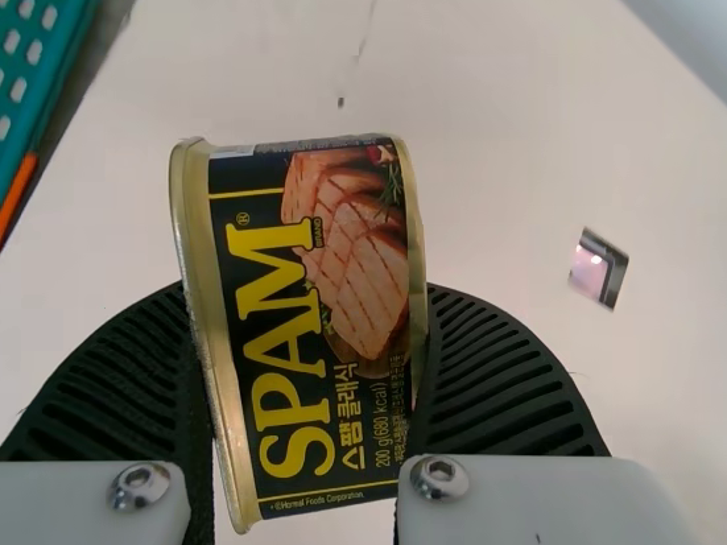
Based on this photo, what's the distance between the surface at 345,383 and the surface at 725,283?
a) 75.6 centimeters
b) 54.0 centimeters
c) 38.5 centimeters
b) 54.0 centimeters
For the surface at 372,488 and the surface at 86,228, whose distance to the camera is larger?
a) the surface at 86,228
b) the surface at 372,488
a) the surface at 86,228
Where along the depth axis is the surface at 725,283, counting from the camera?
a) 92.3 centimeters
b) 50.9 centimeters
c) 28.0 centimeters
b) 50.9 centimeters
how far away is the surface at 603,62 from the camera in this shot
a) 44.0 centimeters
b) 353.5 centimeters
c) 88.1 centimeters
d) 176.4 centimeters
a) 44.0 centimeters
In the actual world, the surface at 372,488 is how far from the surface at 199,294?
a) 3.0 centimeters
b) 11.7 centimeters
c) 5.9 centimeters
c) 5.9 centimeters
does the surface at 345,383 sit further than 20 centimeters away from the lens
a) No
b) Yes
a) No
